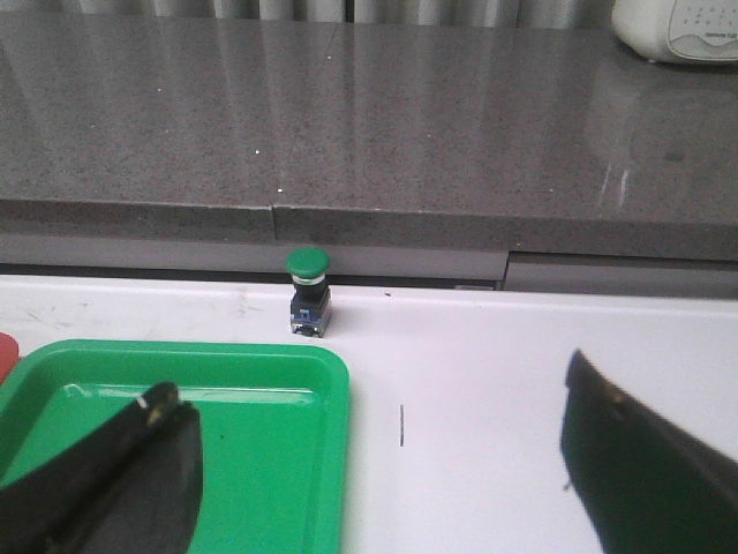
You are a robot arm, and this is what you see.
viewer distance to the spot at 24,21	994 millimetres.
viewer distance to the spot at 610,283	568 millimetres.
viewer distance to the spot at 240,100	724 millimetres.
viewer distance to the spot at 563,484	406 millimetres.
